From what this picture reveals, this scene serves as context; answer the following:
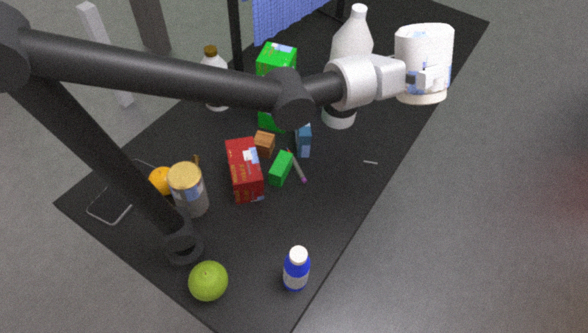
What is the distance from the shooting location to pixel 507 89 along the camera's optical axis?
2.401 meters

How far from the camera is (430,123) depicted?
2.198 metres

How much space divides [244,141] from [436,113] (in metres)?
1.719

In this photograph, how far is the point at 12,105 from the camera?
2.131 meters

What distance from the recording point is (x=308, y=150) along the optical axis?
89.8 cm

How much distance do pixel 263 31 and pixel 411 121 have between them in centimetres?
44.9

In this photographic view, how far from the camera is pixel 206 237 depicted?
30.97 inches

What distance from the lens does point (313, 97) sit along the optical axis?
475mm

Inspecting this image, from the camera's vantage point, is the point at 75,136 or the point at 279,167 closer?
the point at 75,136

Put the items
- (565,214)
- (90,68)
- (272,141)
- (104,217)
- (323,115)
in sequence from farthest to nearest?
(565,214) → (323,115) → (272,141) → (104,217) → (90,68)

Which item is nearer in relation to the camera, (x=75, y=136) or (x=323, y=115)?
(x=75, y=136)

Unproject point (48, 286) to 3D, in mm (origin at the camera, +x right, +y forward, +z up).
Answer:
(-1007, 1561, -490)

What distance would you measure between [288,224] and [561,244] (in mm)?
1609

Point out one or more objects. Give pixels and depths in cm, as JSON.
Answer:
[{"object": "can", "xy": [188, 187], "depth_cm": 71.6}, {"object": "pen", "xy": [298, 169], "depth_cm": 88.6}, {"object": "box", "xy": [303, 141], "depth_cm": 87.0}, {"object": "block", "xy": [280, 168], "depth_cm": 84.4}]

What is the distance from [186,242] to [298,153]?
1.154 feet

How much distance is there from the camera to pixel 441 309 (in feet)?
5.183

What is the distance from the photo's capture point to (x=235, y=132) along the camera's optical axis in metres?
0.958

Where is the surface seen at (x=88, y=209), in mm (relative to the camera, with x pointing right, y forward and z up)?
(-433, 803, -90)
